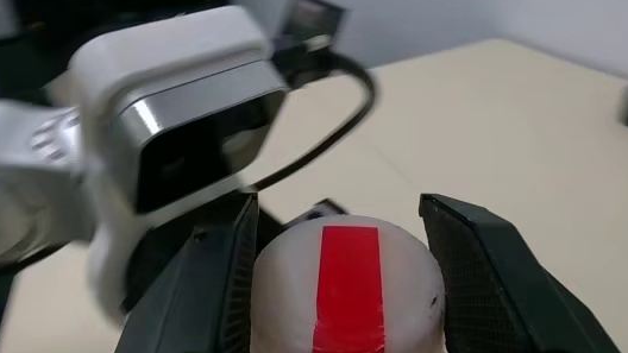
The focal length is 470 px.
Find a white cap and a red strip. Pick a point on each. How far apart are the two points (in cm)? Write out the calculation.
White cap: at (347, 295), depth: about 8.0 cm
Red strip: at (350, 333), depth: about 7.4 cm
Offset across the image: about 0.5 cm
Depth offset = 8.0 - 7.4 = 0.6 cm
Total distance = sqrt(offset across the image^2 + depth offset^2) = sqrt(0.5^2 + 0.6^2) = 0.8 cm
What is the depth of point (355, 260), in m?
0.086
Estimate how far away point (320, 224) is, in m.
0.094
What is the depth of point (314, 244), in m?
0.090
